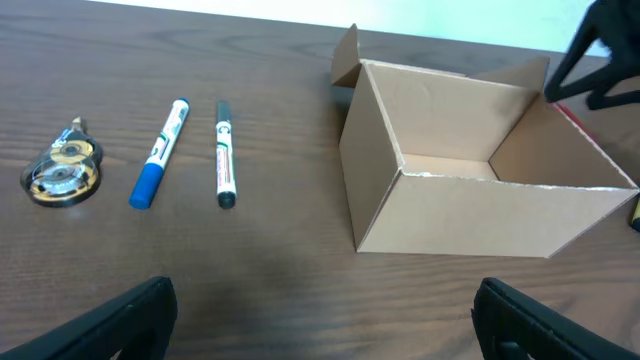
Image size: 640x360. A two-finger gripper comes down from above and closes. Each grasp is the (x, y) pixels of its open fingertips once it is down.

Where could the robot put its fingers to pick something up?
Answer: [[146, 148], [185, 152]]

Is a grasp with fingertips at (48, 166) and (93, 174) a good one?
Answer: No

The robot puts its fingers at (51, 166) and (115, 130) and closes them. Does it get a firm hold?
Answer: No

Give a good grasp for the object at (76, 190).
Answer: [[36, 154], [118, 168]]

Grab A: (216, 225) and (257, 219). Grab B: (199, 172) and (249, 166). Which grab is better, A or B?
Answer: B

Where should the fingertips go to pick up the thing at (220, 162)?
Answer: [[205, 151], [242, 150]]

